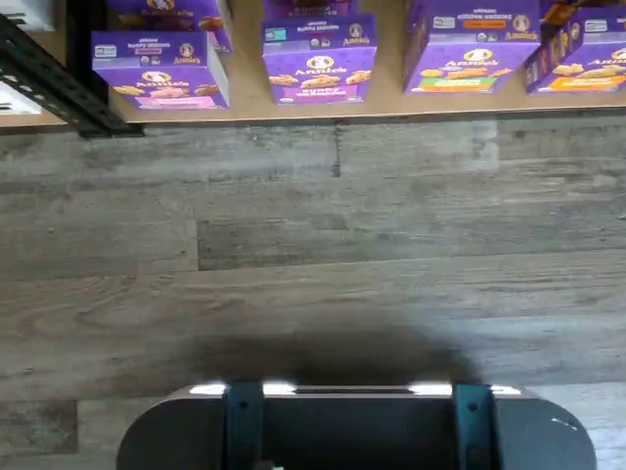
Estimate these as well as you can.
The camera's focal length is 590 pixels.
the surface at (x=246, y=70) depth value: 91.7 centimetres
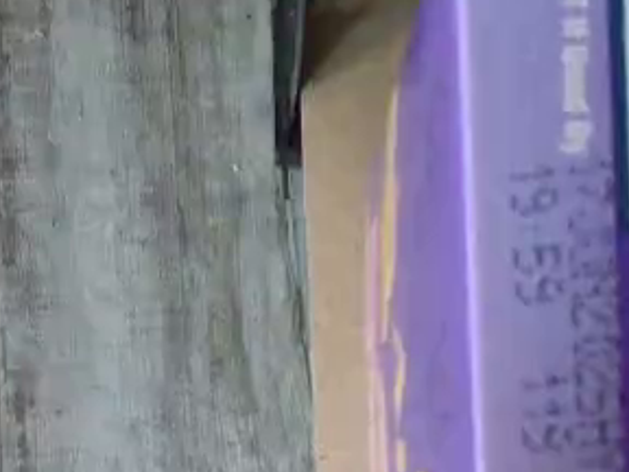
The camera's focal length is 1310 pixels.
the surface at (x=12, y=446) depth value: 37.6 centimetres
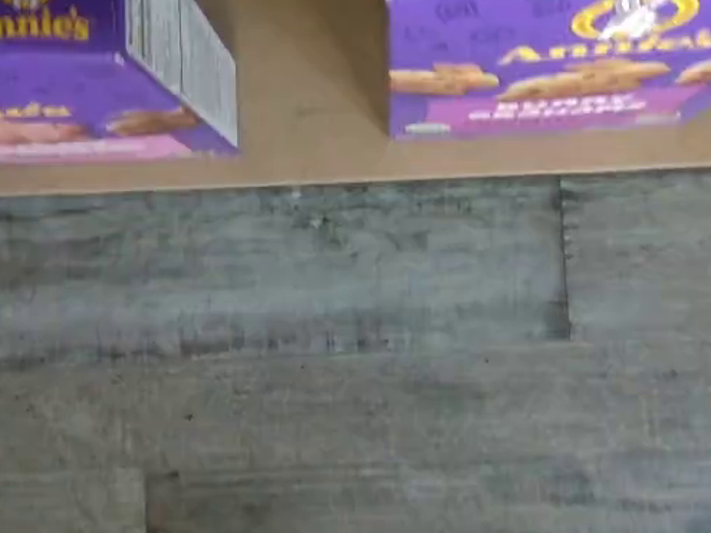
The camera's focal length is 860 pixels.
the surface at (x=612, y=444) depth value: 47.5 centimetres
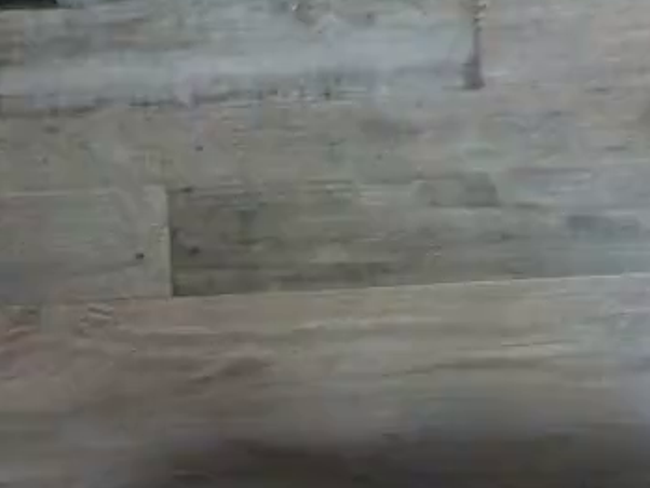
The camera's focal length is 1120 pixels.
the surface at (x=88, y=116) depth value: 85.4 centimetres
